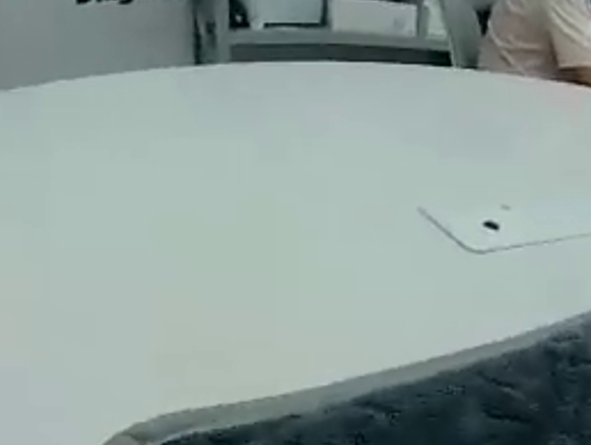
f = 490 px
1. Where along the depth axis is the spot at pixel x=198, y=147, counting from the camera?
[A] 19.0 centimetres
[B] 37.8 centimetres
B
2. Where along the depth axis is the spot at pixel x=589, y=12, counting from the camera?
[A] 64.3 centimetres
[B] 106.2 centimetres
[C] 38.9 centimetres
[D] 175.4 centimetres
B
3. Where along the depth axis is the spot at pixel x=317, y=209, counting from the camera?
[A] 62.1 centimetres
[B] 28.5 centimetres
B
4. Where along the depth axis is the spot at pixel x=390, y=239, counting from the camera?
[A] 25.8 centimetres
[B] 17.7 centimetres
A
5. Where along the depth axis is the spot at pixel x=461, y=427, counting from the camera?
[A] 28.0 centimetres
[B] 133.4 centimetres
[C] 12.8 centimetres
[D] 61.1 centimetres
C
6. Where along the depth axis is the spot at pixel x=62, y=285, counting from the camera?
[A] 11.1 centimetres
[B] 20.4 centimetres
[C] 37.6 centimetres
B
